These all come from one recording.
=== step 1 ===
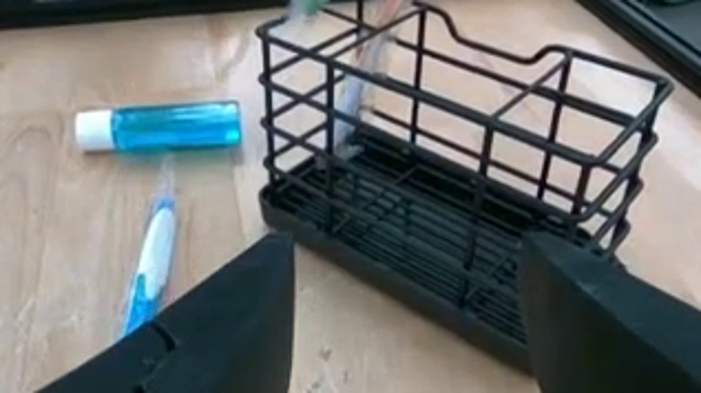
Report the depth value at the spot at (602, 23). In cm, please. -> 55.4 cm.
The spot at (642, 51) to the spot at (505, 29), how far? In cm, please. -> 9.9 cm.
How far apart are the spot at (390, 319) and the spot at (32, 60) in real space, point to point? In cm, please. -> 33.0 cm.
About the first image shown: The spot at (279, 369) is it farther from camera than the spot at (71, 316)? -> No.
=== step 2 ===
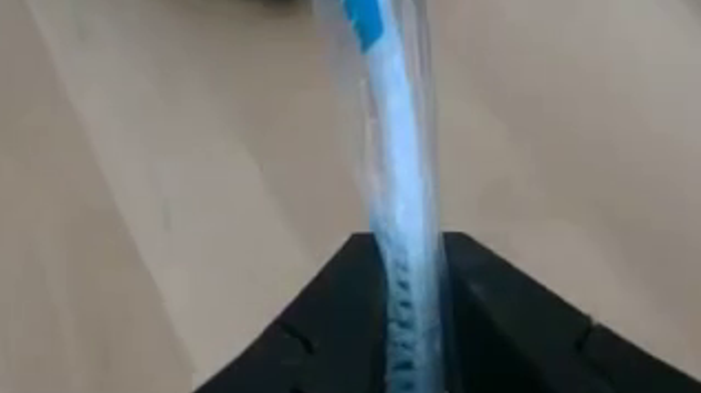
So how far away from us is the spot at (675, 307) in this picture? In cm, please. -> 24.4 cm.
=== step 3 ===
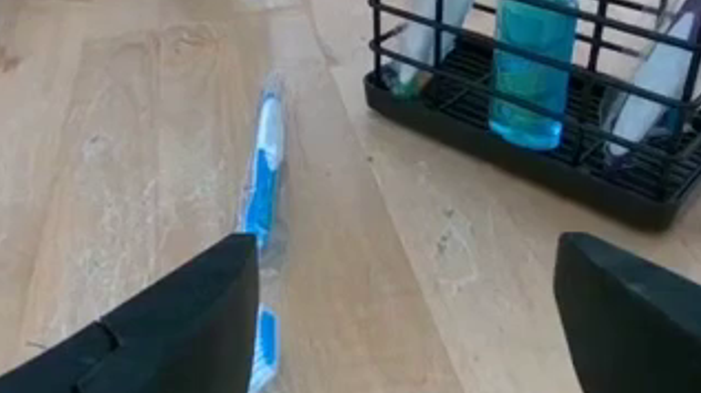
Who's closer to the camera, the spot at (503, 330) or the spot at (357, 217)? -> The spot at (503, 330).
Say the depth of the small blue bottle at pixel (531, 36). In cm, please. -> 27.6 cm.
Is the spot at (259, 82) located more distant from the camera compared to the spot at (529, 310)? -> Yes.
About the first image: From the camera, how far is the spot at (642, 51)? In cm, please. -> 51.4 cm.
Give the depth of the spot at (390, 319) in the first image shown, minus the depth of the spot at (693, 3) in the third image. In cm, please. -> 6.3 cm.
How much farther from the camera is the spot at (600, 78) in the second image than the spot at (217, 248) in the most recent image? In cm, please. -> 20.4 cm.
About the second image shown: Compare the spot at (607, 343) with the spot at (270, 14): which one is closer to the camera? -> The spot at (607, 343).
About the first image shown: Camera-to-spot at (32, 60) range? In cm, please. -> 48.5 cm.
